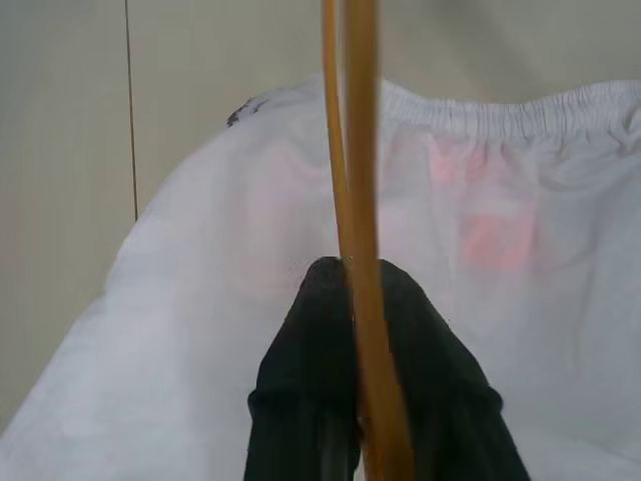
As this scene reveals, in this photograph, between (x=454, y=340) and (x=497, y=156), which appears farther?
(x=497, y=156)

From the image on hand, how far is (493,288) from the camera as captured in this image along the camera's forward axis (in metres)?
0.209

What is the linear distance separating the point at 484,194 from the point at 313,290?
6.99 inches

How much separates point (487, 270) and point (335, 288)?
0.164 m

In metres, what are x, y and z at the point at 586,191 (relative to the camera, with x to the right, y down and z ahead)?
(0.151, -0.030, 0.221)

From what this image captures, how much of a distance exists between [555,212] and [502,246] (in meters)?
0.034

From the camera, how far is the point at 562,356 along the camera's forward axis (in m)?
0.193

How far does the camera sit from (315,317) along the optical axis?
0.067m

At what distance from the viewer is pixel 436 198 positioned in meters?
0.224

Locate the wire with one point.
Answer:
(360, 150)

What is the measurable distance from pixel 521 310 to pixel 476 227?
4.9cm

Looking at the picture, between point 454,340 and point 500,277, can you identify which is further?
point 500,277

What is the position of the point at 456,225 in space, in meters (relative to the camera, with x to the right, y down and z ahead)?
(0.076, -0.010, 0.220)

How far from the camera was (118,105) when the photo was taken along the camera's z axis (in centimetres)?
33.8

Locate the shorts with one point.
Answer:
(181,332)

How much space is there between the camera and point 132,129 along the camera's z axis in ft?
1.070

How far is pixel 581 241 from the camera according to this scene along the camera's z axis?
0.679ft

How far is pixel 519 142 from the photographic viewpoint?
23.9 cm
